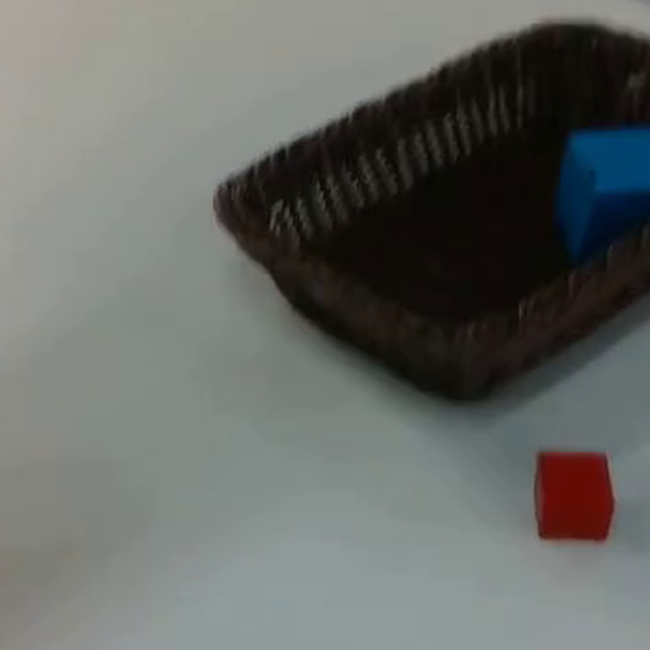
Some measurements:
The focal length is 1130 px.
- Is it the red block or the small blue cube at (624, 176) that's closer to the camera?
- the red block
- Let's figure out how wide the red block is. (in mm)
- approximately 31 mm
